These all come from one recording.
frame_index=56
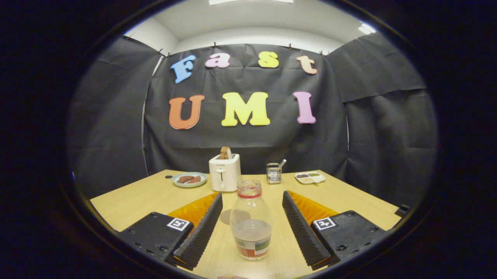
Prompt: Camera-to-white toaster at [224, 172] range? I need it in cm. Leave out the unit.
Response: 48.8

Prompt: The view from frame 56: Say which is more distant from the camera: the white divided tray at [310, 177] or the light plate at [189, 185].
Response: white divided tray

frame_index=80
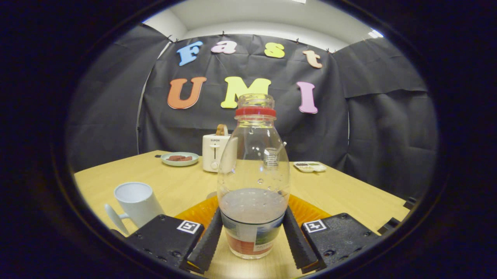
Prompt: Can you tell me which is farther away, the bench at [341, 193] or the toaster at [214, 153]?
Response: toaster

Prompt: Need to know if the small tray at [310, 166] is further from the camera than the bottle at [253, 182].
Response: yes

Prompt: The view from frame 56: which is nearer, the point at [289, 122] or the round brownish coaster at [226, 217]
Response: round brownish coaster at [226, 217]

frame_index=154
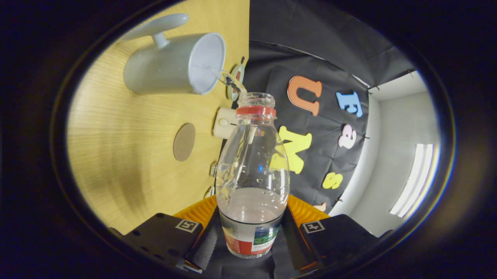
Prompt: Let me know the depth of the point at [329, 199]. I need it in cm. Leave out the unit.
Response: 110.6

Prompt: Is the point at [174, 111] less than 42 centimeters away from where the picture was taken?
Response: yes

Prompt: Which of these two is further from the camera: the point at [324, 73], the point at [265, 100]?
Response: point at [324, 73]

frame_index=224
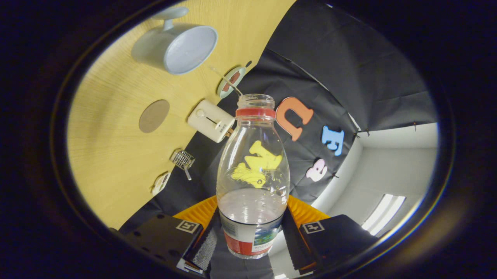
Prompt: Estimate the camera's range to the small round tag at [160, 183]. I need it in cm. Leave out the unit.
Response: 50.0

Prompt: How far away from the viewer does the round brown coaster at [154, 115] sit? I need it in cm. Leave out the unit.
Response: 21.0

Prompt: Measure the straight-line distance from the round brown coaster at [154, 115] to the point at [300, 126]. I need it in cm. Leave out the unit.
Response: 95.5

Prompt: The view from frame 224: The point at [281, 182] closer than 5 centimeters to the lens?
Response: no

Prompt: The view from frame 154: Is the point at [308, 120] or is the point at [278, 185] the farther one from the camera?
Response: point at [308, 120]

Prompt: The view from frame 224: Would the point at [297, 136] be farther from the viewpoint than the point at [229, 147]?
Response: yes

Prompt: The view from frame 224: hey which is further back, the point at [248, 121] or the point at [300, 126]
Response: point at [300, 126]

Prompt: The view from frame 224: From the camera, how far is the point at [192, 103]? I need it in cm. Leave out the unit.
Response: 36.2

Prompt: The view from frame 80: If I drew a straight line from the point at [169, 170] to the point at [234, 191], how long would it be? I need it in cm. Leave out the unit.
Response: 43.3

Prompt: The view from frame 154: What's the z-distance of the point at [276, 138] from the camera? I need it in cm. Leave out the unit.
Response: 9.4

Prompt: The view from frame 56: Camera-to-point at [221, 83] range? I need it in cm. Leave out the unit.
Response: 87.8

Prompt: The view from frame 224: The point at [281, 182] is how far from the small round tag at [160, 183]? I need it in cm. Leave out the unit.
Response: 67.0

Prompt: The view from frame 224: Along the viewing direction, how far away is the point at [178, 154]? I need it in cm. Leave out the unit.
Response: 51.3

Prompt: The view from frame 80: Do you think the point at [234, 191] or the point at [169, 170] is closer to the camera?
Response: point at [234, 191]

